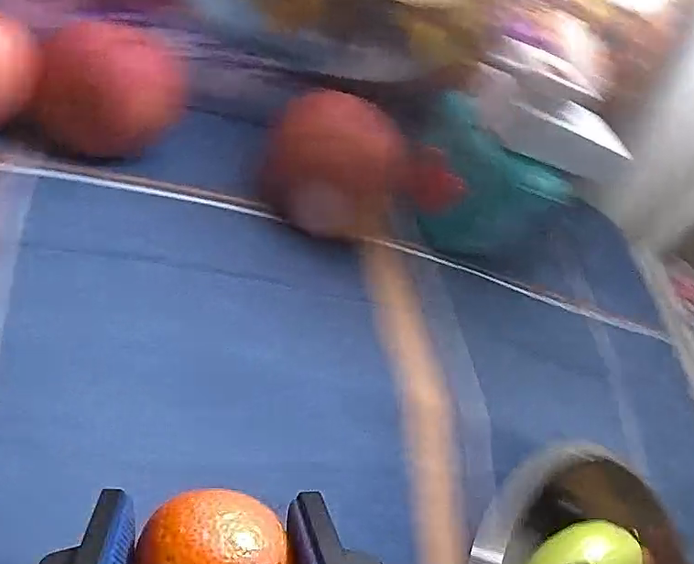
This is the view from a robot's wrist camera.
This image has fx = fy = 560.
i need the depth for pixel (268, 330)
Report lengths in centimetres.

25.3

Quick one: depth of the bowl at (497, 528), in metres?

0.220

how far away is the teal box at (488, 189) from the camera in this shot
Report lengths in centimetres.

34.0

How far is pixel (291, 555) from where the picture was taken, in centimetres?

10.2

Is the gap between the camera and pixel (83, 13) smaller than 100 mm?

No.

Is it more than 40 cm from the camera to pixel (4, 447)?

No.

